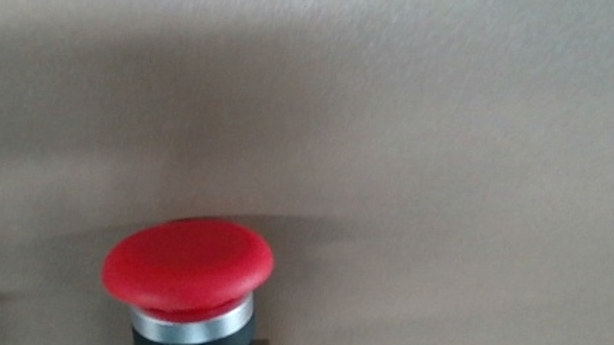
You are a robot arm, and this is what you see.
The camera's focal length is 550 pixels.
The red button located at (185, 269) sits twelve centimetres from the camera.
The object referred to as the red button located at (185, 269) is roughly four centimetres long.
